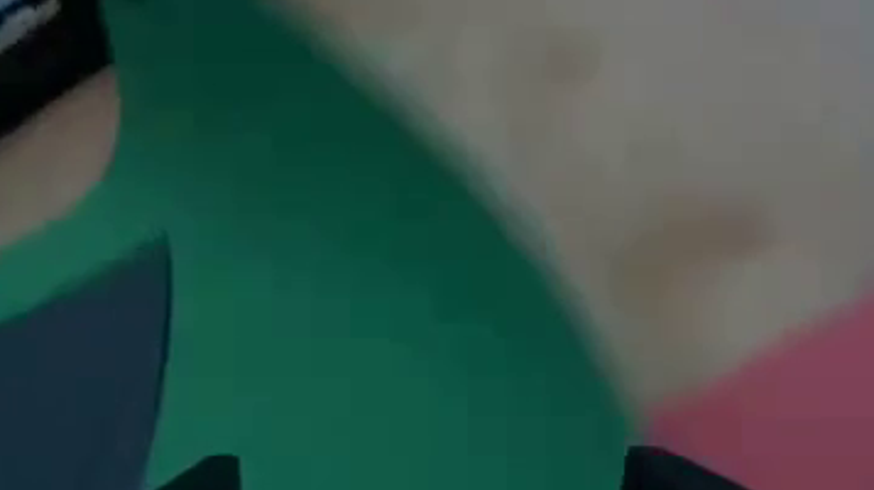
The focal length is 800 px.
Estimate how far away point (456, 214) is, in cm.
26.7
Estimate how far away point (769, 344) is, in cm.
19.1
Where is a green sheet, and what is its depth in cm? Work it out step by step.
Location: (380, 368)
Opposite edges: (154, 448), (491, 217)
Apparent span = √((491 - 154)² + (448 - 217)²) = 409 px
Real span ≈ 13.6 cm
Distance = focal length × real span / apparent span = 800 × 13.6 / 409 = 26.6 cm
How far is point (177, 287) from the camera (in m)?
0.317
